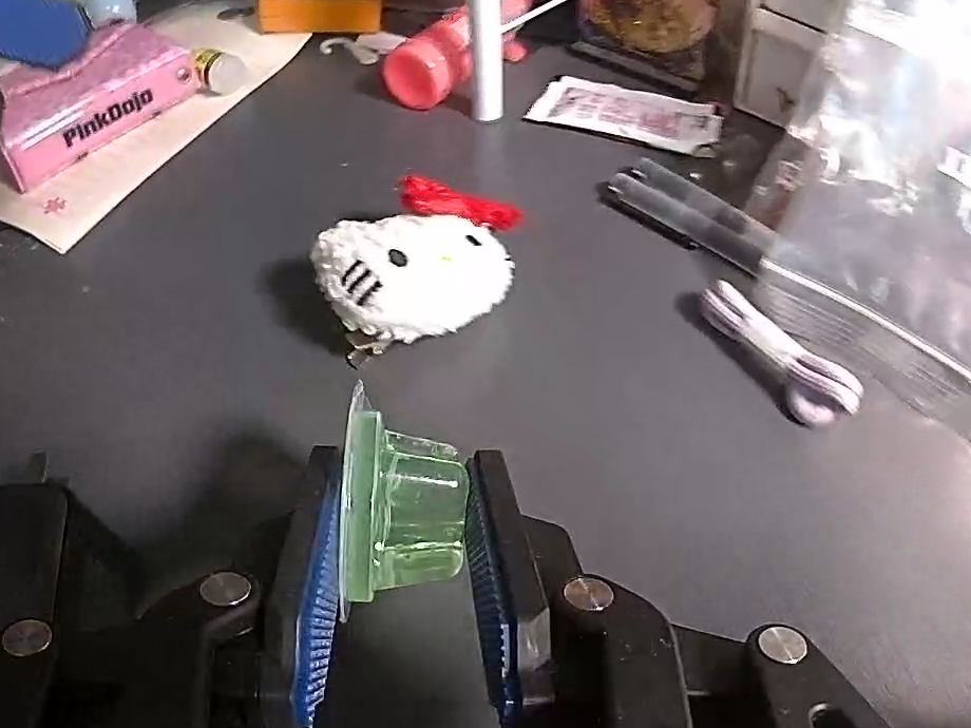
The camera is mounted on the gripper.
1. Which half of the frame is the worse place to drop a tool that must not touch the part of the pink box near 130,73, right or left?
Left
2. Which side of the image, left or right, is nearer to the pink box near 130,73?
Left
